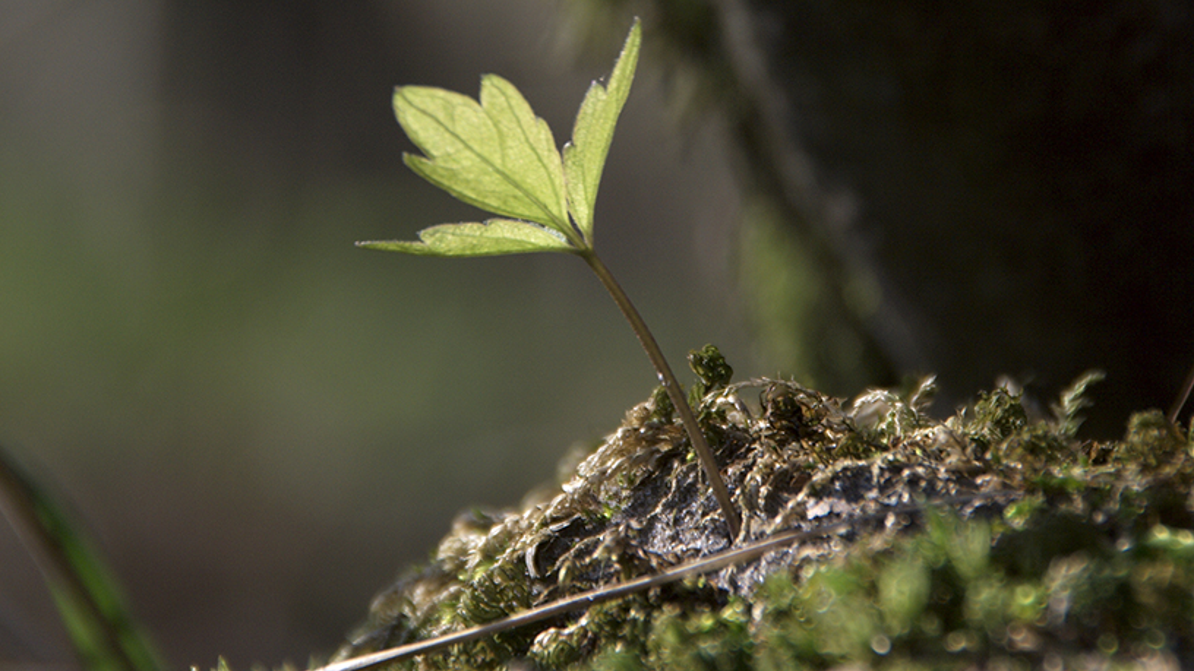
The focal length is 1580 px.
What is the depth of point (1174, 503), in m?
0.129
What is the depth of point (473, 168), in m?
0.138
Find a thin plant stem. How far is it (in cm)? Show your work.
Pixel: (669, 392)
Opposite edges: (590, 246), (741, 534)
Span in pixels = sqrt((741 - 590)^2 + (534 - 246)^2) = 325 px
True span: about 2.8 cm
Distance from the camera = focal length * true span / span in pixels = 1580 * 2.8 / 325 = 13.6 cm
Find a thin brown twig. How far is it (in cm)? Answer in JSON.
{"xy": [521, 620], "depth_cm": 13.7}
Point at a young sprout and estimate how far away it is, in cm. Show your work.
Pixel: (534, 198)
Opposite edges: (422, 85), (741, 531)
Span in pixels = sqrt((741 - 422)^2 + (531 - 85)^2) = 548 px
True span: about 4.8 cm
Distance from the camera = focal length * true span / span in pixels = 1580 * 4.8 / 548 = 13.8 cm
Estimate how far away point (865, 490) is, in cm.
13.9
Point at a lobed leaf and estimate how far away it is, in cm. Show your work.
Pixel: (596, 135)
Opposite edges: (581, 237), (635, 19)
Span in pixels = sqrt((635 - 581)^2 + (237 - 19)^2) = 225 px
True span: about 1.9 cm
Distance from the camera = focal length * true span / span in pixels = 1580 * 1.9 / 225 = 13.3 cm
